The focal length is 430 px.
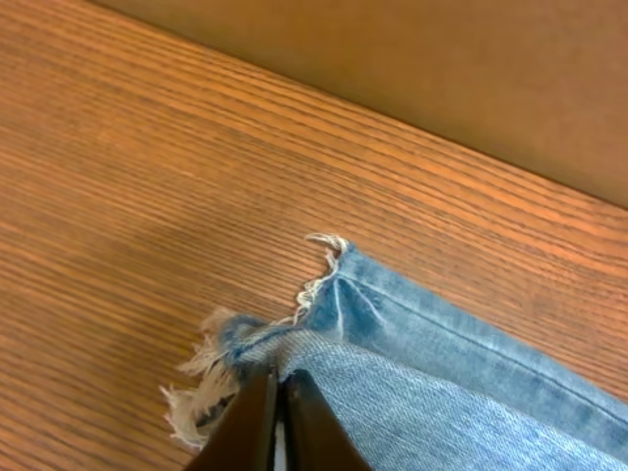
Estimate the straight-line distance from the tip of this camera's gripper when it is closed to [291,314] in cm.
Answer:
12.1

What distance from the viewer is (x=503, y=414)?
0.211m

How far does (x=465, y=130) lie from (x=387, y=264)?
92 millimetres

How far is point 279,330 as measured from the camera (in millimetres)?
210

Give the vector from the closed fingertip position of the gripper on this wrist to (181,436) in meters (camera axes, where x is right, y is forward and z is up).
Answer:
(-0.053, 0.094, -0.058)

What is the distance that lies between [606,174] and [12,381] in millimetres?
321

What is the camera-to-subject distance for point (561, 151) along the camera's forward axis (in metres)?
0.238

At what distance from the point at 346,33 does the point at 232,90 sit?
0.075 m

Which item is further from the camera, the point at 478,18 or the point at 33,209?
the point at 33,209

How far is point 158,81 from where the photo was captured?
9.80 inches

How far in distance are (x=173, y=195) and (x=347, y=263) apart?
101 mm

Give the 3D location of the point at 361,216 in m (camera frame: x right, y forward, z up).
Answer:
(0.026, 0.239, 0.010)

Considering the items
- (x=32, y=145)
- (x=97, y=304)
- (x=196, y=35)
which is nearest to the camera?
(x=97, y=304)

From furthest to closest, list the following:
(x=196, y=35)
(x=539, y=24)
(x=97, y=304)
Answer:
(x=196, y=35) > (x=97, y=304) > (x=539, y=24)

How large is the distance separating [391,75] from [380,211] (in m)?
0.074

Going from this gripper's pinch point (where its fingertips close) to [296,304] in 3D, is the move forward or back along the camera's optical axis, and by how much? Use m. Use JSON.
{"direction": "forward", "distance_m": 0.123}

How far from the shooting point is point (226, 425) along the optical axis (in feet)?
0.212

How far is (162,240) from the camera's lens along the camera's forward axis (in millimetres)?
218

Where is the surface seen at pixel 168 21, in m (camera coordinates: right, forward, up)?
(-0.091, 0.258, 0.133)

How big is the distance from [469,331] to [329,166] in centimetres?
11.6

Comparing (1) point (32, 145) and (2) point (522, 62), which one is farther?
(1) point (32, 145)

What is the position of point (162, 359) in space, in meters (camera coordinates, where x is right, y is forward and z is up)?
(-0.073, 0.200, -0.060)

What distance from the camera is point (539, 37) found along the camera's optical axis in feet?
0.603

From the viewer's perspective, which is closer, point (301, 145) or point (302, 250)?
point (302, 250)

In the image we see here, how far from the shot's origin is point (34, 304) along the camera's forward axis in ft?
0.653

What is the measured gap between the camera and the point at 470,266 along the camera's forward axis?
0.238 meters

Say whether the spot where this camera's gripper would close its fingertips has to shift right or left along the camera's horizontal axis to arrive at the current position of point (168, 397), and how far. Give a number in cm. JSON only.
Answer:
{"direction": "left", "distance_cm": 6.1}
